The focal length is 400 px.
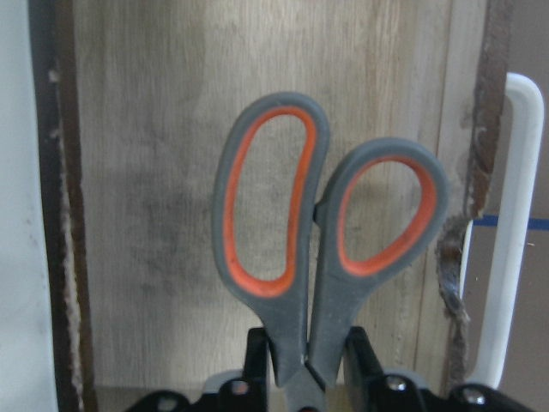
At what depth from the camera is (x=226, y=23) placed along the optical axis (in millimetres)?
204

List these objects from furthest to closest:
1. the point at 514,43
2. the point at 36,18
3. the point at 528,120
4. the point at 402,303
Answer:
the point at 514,43, the point at 402,303, the point at 528,120, the point at 36,18

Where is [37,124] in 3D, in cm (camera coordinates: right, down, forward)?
(-7.6, -2.7, 12.7)

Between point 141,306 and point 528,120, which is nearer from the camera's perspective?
point 528,120

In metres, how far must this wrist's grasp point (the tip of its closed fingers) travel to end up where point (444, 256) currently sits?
0.073

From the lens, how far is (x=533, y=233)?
13.57 inches

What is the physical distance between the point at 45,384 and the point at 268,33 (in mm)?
183

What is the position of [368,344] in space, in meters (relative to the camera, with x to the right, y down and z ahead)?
(0.033, 0.049, 0.141)

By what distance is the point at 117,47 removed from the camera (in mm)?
205

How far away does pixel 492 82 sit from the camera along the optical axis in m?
0.148

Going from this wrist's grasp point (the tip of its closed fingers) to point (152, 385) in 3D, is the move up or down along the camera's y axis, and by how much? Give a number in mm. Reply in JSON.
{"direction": "down", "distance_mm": 49}

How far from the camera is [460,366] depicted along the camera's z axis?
0.546 feet

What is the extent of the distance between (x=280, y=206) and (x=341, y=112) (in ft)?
0.200

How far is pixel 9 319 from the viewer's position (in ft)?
0.410

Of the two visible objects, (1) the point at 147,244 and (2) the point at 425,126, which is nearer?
(2) the point at 425,126

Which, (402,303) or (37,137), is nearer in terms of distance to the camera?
(37,137)

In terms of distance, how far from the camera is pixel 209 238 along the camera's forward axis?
223 mm

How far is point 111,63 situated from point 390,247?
0.167 m

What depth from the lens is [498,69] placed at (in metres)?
0.147

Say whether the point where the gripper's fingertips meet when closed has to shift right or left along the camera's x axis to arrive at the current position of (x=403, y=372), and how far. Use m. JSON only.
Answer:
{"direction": "right", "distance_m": 0.035}

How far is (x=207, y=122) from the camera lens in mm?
212

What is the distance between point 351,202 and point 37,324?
0.515 feet

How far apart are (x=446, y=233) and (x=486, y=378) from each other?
0.091 metres

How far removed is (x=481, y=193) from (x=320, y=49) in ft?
0.359

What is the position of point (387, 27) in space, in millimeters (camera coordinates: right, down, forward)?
(58, -94, 207)

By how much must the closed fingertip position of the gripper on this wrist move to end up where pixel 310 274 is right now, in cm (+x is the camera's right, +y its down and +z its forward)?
(0.2, -3.0, 0.2)

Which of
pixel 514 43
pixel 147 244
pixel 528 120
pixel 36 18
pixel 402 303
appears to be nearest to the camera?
pixel 36 18
